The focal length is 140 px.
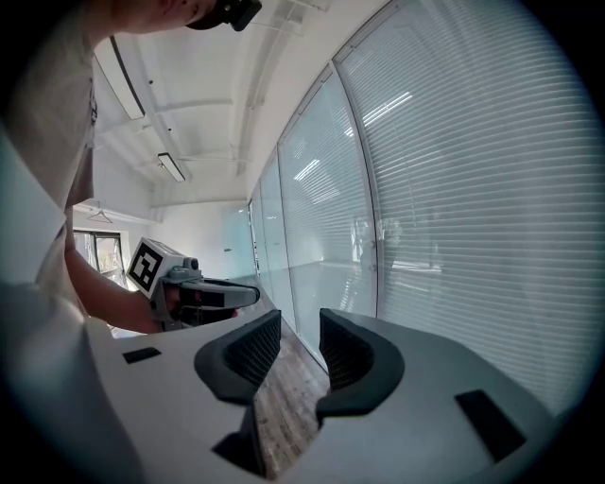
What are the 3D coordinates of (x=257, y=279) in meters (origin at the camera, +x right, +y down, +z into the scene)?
(-1.343, 1.219, 4.235)

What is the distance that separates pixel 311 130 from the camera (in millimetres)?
931

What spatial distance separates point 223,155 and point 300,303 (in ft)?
12.663

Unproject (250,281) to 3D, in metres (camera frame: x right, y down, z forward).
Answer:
(-1.549, 1.255, 4.118)

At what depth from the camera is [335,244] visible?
2.857ft

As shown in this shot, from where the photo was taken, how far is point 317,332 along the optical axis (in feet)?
3.962

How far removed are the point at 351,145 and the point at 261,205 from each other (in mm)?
2217

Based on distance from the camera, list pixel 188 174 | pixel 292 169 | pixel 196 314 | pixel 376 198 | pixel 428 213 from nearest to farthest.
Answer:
1. pixel 196 314
2. pixel 428 213
3. pixel 376 198
4. pixel 292 169
5. pixel 188 174

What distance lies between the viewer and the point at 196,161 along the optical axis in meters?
3.098

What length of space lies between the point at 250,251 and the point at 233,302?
442.9 cm

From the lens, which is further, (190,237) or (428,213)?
(190,237)

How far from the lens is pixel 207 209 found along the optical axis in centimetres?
391.2

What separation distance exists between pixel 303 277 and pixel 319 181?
0.863 m

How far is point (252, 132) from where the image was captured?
263.9cm

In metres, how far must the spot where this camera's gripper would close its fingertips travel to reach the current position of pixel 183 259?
0.210

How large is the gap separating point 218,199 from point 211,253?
1.698m

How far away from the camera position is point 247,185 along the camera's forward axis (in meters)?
4.207

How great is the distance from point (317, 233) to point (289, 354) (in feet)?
4.604

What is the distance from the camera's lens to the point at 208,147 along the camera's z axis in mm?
2714

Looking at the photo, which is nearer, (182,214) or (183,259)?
(183,259)

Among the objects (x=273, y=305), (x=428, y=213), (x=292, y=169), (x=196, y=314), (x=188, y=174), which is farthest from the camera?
(x=188, y=174)

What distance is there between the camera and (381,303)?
0.602 meters

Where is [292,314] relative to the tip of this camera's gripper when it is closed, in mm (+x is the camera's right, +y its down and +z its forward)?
(-103, 917, 1630)

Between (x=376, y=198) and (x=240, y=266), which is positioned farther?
(x=240, y=266)

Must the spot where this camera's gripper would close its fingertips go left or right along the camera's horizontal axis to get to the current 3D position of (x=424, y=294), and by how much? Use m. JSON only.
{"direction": "right", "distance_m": 0.477}

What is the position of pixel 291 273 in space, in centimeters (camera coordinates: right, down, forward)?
(-10.7, 38.6, 160.4)

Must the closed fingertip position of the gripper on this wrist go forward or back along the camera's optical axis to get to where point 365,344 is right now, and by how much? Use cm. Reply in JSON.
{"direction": "back", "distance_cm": 4.5}
